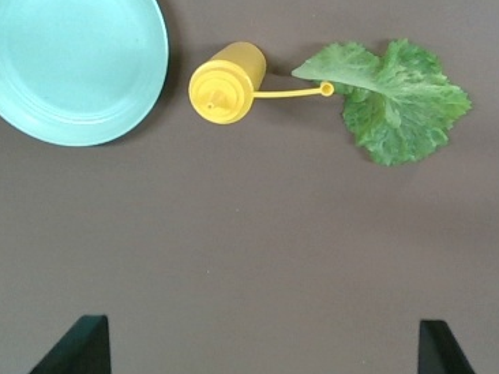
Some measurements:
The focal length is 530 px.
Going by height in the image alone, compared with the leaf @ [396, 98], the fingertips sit lower.
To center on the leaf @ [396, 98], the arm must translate right.
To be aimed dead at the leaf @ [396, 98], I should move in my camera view up.
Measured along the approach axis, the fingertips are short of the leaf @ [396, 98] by 35.0 centimetres.
